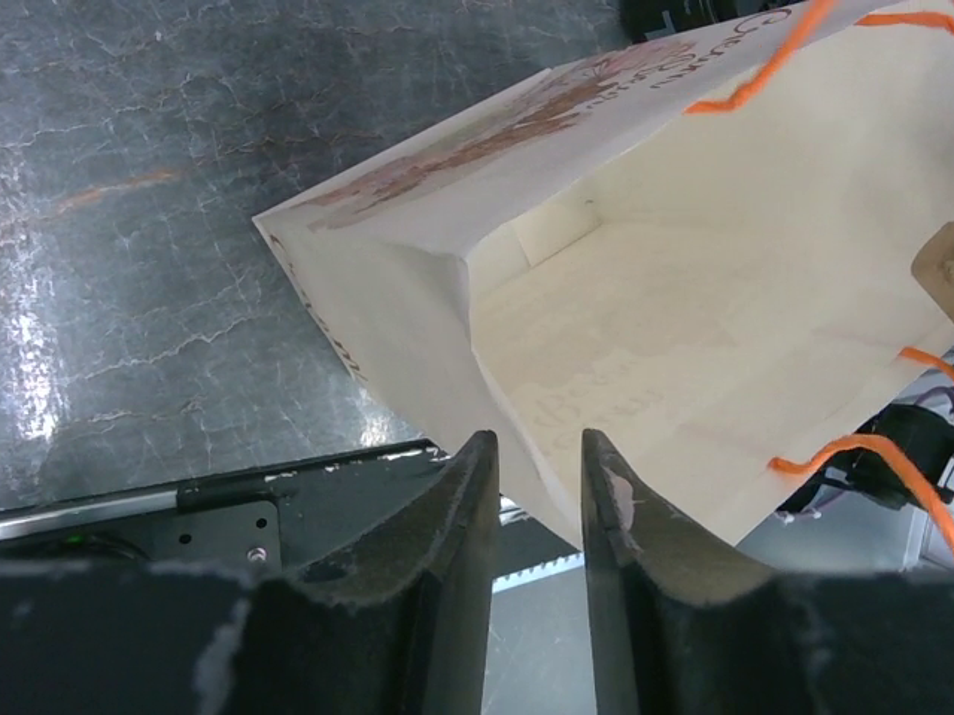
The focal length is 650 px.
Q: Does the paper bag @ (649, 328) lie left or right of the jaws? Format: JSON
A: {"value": "right"}
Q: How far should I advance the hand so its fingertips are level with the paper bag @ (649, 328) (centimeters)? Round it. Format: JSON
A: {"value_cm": 13}
